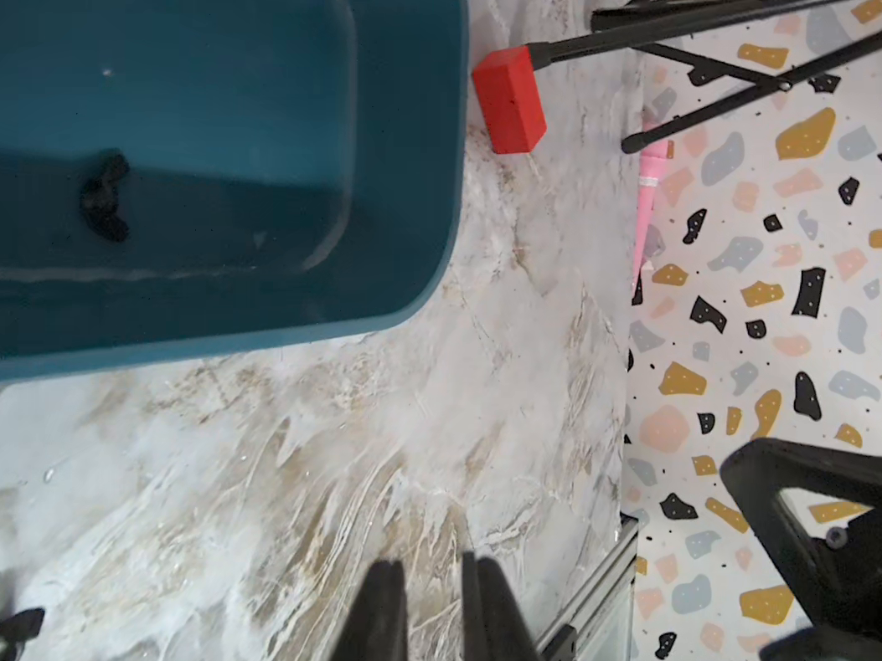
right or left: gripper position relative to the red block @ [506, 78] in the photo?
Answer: left
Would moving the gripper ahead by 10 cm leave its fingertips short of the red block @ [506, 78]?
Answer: yes
